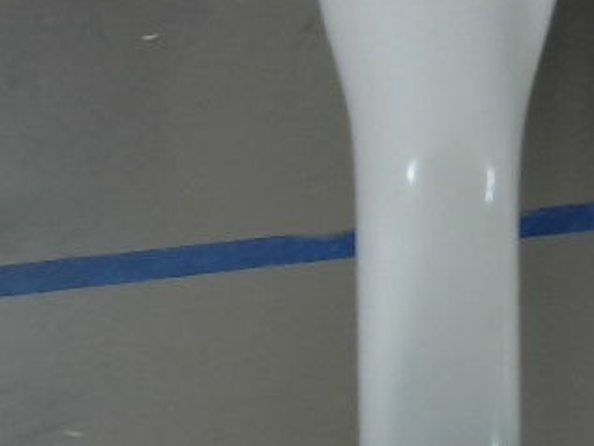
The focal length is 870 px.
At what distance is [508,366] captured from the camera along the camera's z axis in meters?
0.128

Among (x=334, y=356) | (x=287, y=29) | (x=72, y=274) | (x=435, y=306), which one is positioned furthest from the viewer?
(x=334, y=356)

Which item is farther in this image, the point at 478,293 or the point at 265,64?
the point at 265,64

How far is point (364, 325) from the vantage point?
0.131 metres

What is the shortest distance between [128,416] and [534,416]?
0.140m

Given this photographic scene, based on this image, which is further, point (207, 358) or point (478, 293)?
point (207, 358)

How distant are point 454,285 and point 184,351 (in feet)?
0.534

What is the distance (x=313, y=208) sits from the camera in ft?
0.852

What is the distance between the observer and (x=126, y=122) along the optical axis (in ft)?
0.799

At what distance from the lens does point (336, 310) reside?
0.274m

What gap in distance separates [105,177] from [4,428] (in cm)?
9.0

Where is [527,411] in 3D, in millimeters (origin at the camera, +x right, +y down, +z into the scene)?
(81, 66, 299)

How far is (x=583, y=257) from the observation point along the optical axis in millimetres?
277

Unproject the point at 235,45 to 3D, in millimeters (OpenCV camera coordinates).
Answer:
(-16, -47, 239)

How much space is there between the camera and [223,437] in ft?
0.944

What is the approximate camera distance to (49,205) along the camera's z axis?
0.822 ft

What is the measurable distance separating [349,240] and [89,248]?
0.251ft

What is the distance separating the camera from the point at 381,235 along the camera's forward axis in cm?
12.9

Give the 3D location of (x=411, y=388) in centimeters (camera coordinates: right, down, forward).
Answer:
(1.7, 2.4, 12.5)

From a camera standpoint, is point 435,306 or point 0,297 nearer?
point 435,306

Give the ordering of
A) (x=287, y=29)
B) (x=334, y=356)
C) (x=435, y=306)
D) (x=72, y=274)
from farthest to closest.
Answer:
(x=334, y=356) > (x=72, y=274) > (x=287, y=29) > (x=435, y=306)

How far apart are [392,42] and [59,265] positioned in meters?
0.160
